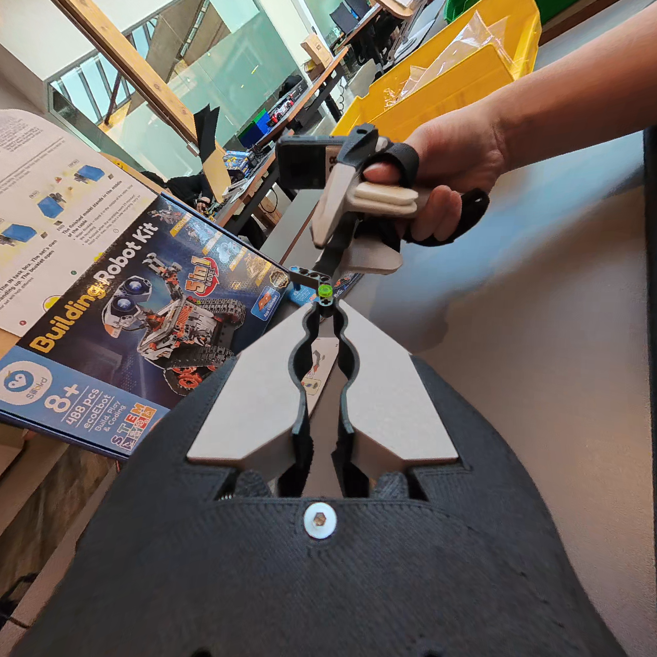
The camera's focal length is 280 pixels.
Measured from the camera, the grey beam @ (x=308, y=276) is 16.1 cm away.
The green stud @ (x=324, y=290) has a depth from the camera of 15.2 cm.
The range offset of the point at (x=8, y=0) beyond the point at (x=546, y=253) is 247.9 cm.
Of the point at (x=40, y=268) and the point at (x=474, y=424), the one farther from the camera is the point at (x=40, y=268).
